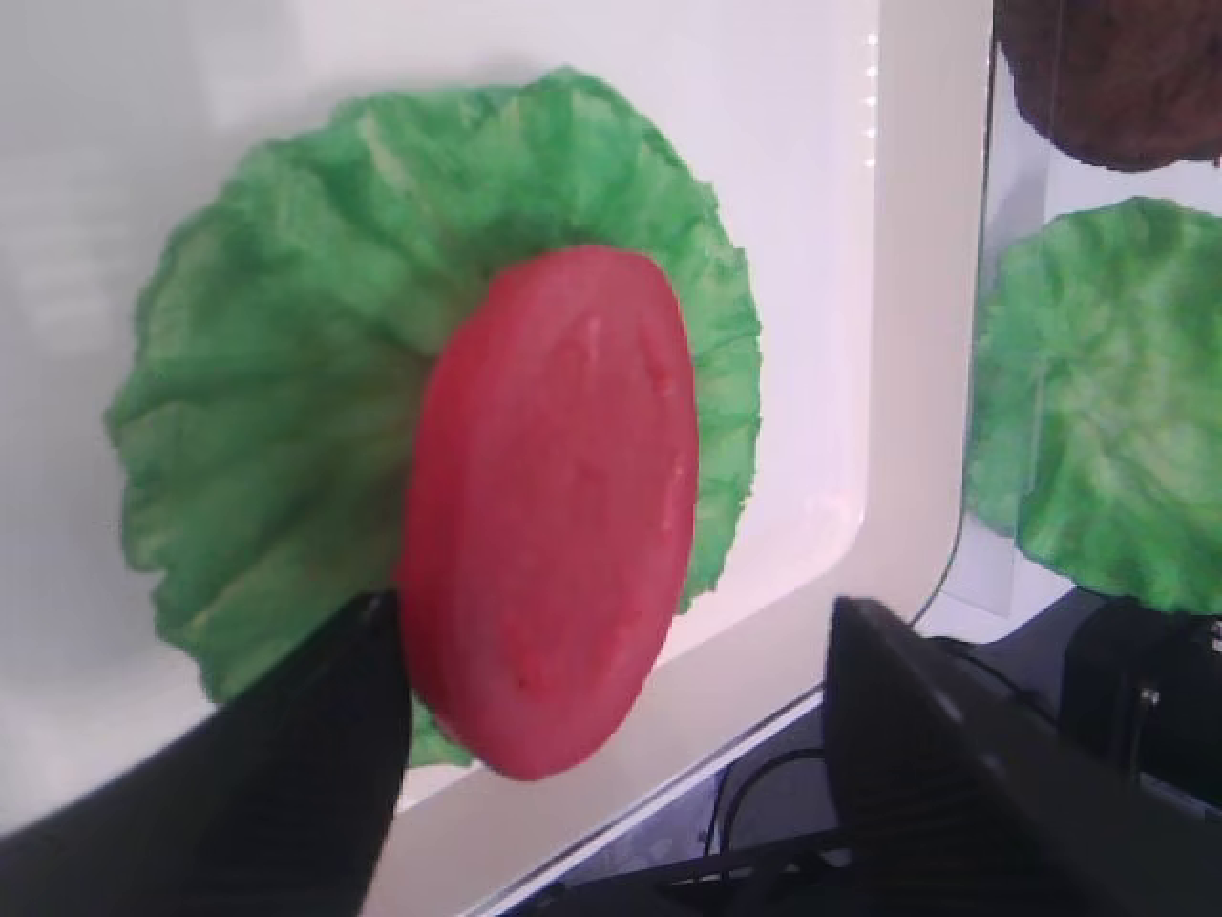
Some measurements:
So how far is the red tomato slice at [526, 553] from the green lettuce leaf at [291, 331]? approximately 1.8 inches
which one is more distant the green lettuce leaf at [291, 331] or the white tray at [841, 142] the white tray
